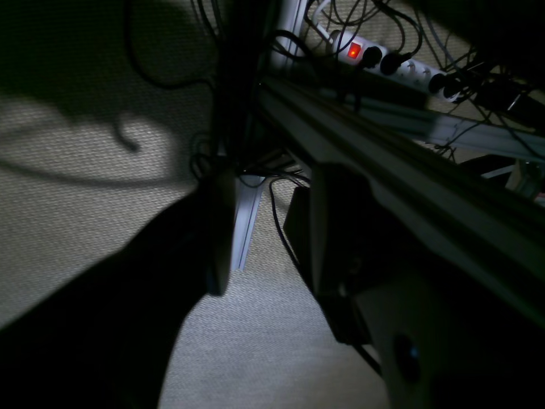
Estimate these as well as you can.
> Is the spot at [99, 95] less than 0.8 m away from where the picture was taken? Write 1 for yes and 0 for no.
1
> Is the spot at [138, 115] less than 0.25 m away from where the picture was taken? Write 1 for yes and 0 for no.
0
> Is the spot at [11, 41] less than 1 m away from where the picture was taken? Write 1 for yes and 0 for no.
1
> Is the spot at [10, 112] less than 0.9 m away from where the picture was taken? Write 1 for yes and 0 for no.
1
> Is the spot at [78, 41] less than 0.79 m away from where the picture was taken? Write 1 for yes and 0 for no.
1
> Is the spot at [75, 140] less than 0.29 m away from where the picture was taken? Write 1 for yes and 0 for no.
0
